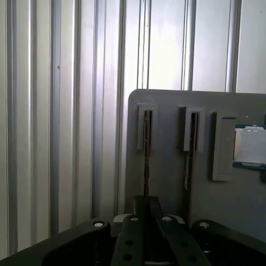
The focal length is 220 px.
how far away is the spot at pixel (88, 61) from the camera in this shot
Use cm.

Approx. 19.5cm

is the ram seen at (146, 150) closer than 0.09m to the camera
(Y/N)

N

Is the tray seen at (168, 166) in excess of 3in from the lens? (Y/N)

Y

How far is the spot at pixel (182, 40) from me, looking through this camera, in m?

Approx. 0.193m

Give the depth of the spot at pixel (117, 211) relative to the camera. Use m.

Approx. 0.203m

